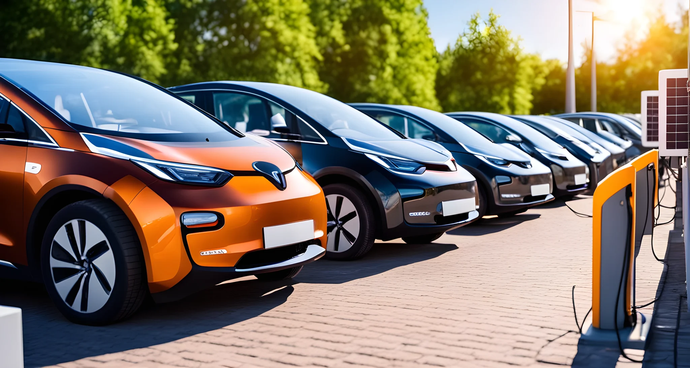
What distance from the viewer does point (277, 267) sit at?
180 inches

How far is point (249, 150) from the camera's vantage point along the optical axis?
4840mm

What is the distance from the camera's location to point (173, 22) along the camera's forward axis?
4031cm

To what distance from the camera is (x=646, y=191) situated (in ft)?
22.3

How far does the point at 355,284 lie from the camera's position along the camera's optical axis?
18.3ft

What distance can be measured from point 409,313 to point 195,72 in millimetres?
38281

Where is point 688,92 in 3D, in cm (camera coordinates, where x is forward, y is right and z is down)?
(495, 233, -62)

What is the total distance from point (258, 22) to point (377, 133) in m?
36.5

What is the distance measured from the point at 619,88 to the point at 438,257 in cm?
7151

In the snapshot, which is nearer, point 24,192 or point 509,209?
point 24,192

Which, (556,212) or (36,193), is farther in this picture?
(556,212)

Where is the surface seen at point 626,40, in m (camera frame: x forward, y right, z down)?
(76.25, 29.47, -15.03)

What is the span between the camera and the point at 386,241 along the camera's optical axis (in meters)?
8.01

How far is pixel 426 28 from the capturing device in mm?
52844

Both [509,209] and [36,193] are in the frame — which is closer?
[36,193]

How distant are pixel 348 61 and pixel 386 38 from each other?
9.69 ft

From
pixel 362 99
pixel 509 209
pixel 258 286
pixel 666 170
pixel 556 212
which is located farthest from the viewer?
pixel 362 99

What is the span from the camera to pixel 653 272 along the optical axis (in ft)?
19.5

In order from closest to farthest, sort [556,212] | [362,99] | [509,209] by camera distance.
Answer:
[509,209], [556,212], [362,99]

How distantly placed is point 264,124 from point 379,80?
139 ft

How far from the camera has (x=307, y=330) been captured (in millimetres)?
4305

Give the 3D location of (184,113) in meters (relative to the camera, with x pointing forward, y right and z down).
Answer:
(5.39, -1.19, -0.52)

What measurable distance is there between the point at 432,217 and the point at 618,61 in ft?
244
